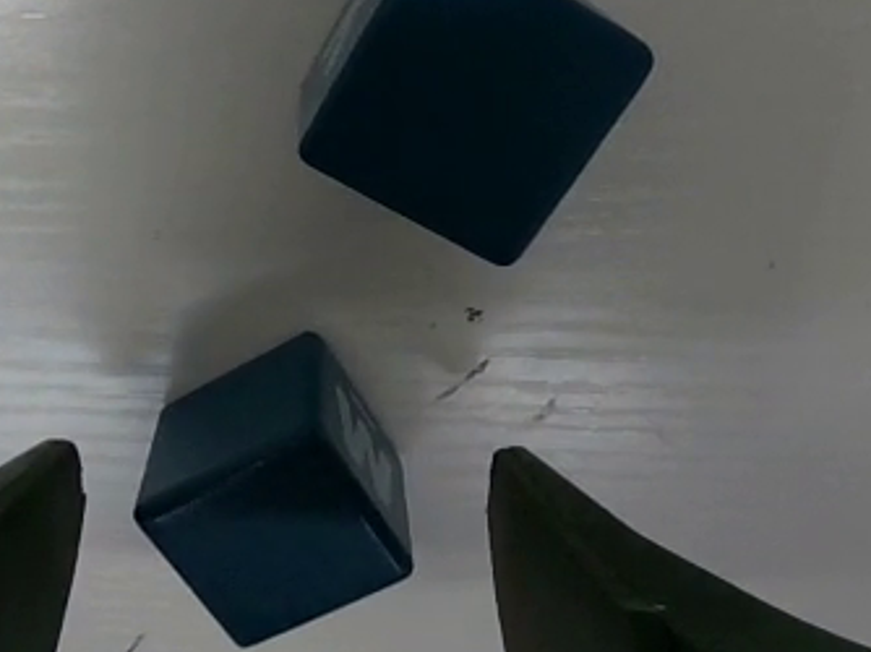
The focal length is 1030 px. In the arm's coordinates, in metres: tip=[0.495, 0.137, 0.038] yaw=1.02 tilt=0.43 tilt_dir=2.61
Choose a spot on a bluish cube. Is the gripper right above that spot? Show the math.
Bluish cube: at (272, 486)
Spot straight below the gripper: (280, 465)
Gap right in the image ≈ 0.000 m
Gap up in the image ≈ 0.004 m
Image right, in the arm's axes = (cos(yaw), sin(yaw)) = (cos(1.02), sin(1.02)) = (0.523, 0.852)
Image up, in the arm's axes = (-sin(yaw), cos(yaw)) = (-0.852, 0.523)
Move = gap right · image right + gap up · image up = 0.000 · (0.523, 0.852) + 0.004 · (-0.852, 0.523) = (-0.003, 0.002) m
Target = tip + move = (0.495, 0.137) + (-0.003, 0.002) = (0.492, 0.139) m
Distance to move = √((-0.003)² + 0.002²) = 0.004 m
Lined up (within 0.02 m)? 0.004 < 0.02, so yes
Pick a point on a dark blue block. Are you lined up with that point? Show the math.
Dark blue block: at (468, 82)
Spot straight below the gripper: (280, 465)
Gap right in the image ≈ 0.022 m
Gap up in the image ≈ 0.057 m
Image right, in the arm's axes = (cos(yaw), sin(yaw)) = (cos(1.02), sin(1.02)) = (0.523, 0.852)
Image up, in the arm's axes = (-sin(yaw), cos(yaw)) = (-0.852, 0.523)
Move = gap right · image right + gap up · image up = 0.022 · (0.523, 0.852) + 0.057 · (-0.852, 0.523) = (-0.037, 0.049) m
Target = tip + move = (0.495, 0.137) + (-0.037, 0.049) = (0.458, 0.186) m
Distance to move = √((-0.037)² + 0.049²) = 0.061 m
Lined up (within 0.02 m)? 0.061 ≥ 0.02, so no
